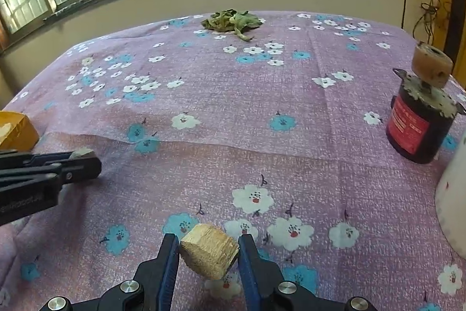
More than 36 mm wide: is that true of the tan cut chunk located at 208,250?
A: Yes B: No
B

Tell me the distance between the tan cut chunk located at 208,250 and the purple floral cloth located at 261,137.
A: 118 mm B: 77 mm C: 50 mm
A

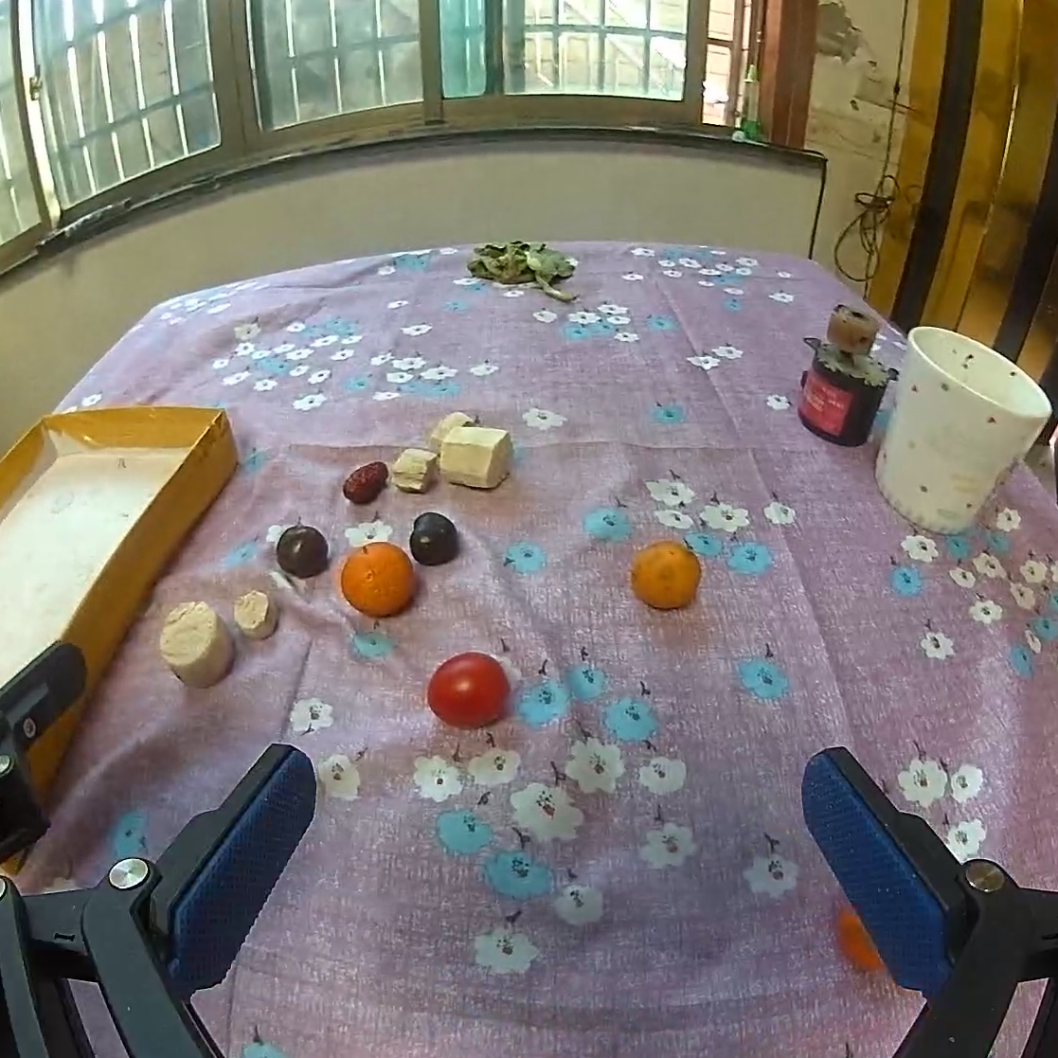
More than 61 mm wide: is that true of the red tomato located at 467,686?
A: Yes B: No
B

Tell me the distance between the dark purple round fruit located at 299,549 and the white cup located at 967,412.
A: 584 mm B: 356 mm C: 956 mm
B

